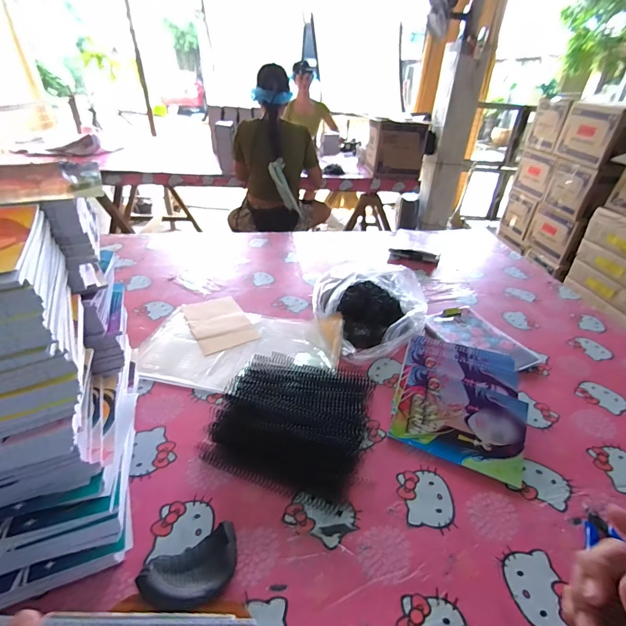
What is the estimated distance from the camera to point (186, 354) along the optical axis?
0.70 metres

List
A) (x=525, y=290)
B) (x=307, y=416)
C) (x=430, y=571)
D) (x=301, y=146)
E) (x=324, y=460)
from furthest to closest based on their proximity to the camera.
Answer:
(x=301, y=146)
(x=525, y=290)
(x=307, y=416)
(x=324, y=460)
(x=430, y=571)

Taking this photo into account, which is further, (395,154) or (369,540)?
(395,154)

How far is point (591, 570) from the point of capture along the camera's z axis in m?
0.22

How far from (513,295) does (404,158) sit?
1283mm

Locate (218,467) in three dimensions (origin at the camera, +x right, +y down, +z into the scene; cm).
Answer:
(-13.5, 22.2, 50.6)

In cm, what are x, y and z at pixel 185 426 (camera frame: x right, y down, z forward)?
(-20.1, 18.0, 56.3)

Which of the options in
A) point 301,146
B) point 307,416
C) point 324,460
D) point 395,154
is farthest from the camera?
point 395,154

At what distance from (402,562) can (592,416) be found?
444 millimetres

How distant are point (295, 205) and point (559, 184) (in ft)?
5.59

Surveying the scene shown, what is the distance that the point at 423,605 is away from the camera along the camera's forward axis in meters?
0.37

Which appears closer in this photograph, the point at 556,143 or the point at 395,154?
the point at 395,154

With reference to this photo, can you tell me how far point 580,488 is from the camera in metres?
0.49

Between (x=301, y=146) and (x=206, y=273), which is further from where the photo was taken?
(x=301, y=146)

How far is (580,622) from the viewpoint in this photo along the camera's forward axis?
0.704 ft

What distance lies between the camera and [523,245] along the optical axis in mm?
2510

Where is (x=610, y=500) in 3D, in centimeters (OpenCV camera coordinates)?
(41.7, 26.2, 46.6)

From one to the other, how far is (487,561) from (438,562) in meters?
0.06

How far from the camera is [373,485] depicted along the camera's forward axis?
482mm

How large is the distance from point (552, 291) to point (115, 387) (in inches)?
42.95

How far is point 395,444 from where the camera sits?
540 millimetres

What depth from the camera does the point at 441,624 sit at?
36.0cm

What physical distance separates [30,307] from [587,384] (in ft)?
2.83
